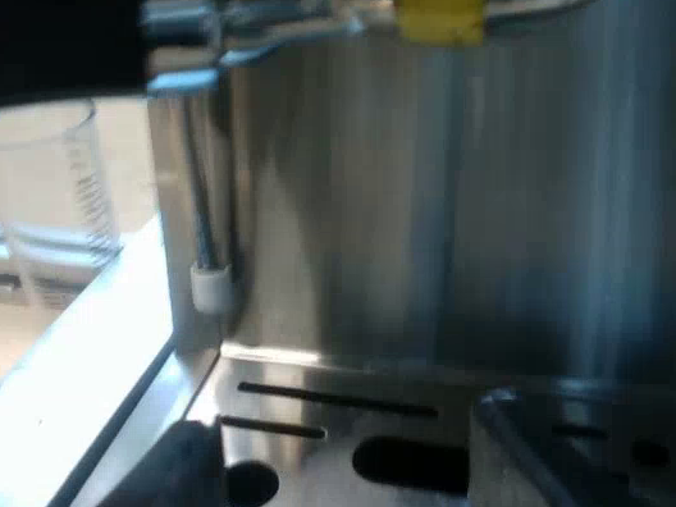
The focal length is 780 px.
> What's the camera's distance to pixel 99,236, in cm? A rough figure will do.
I'd say 34 cm.
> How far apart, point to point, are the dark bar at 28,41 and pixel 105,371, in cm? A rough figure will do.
I'd say 17 cm.
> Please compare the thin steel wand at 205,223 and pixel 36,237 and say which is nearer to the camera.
Going with the thin steel wand at 205,223.
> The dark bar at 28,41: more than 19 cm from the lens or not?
No.
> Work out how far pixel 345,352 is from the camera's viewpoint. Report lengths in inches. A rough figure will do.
Approximately 10 in.
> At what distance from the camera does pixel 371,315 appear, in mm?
Maybe 252 mm.
